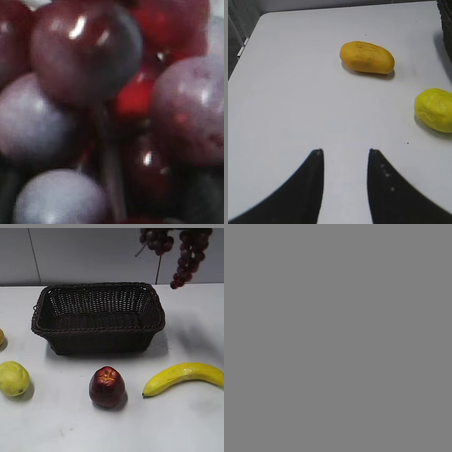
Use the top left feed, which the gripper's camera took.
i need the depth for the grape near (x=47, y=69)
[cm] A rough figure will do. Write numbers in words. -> Ten centimetres
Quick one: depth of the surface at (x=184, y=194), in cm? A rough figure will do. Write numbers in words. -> Ten centimetres
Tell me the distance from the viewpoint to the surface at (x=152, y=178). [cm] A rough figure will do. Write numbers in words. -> Eleven centimetres
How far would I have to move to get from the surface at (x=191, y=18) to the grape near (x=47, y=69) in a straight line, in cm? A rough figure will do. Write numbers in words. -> Three centimetres
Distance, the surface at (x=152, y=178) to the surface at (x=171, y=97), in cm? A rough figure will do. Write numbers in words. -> Two centimetres
